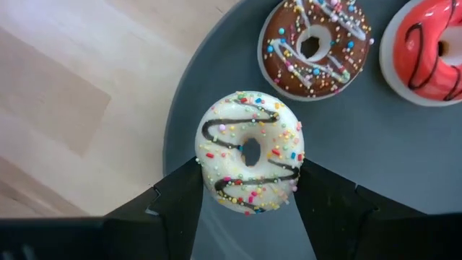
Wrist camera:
If paper is unrolled rightward across the image from beyond both, which of the cream donut at <249, 115> or the red donut at <427, 68> vanishes under it first?

the cream donut

If the cream donut at <249, 115> and the red donut at <427, 68> swapped places, which way would the red donut at <427, 68> have to move across the image, right or left?

left

If the gripper ignored the item closer to the image's top edge, which of the red donut at <427, 68> or the cream donut at <249, 115> would it pick?

the cream donut

